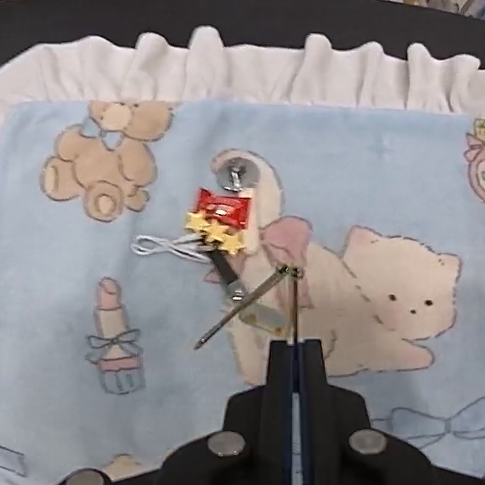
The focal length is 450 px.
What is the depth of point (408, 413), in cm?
37.6
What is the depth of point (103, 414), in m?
0.333
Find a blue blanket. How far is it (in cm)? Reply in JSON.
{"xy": [84, 367], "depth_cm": 34.0}
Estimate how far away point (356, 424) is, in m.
0.089
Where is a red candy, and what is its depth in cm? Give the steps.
Pixel: (232, 211)
Edges: (195, 204), (248, 214)
Apparent size = √((248 - 195)² + (214 - 204)²) = 54 px
Physical size ≈ 4.9 cm
Distance = focal length · physical size / apparent size = 450 · 4.9 / 54 = 40.8 cm
